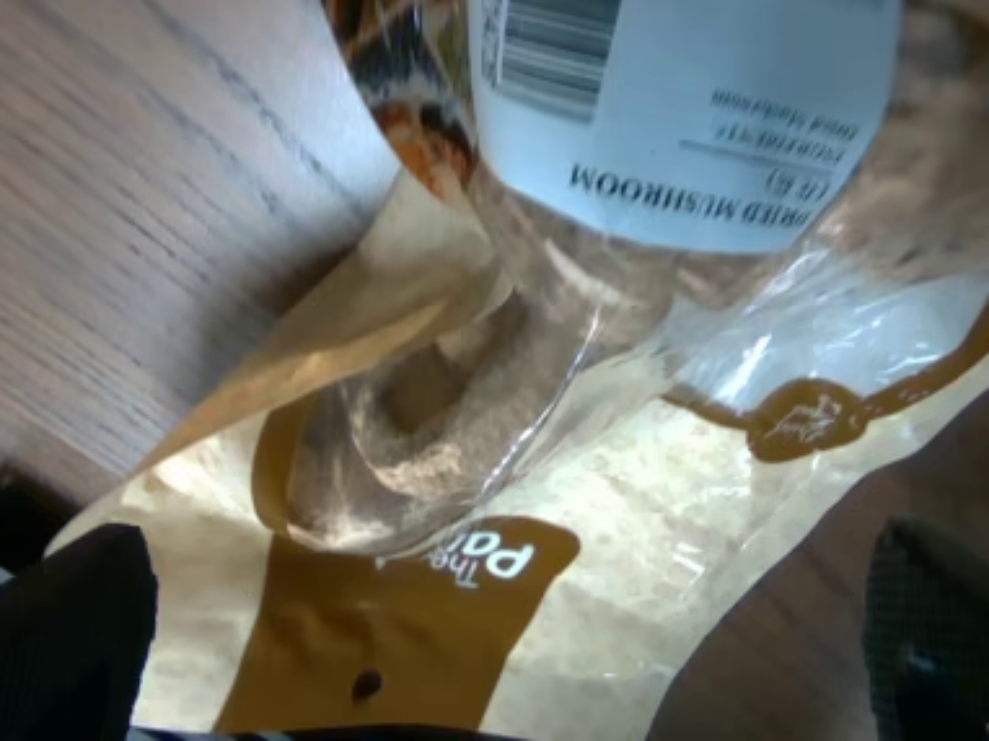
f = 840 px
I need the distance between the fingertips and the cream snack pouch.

Roughly 2.7 inches.

